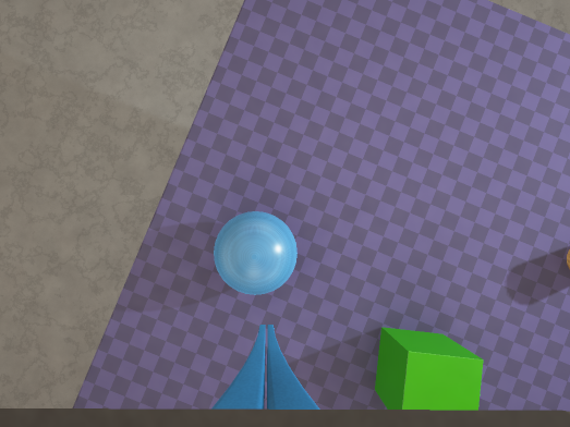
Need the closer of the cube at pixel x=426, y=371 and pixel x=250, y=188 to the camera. The cube at pixel x=426, y=371 is nearer.
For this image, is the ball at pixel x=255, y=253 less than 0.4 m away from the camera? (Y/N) Y
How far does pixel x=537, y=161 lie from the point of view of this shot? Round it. About 0.31 m.
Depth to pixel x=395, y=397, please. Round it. 0.26 m.
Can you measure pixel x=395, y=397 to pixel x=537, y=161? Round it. They're about 0.25 m apart.
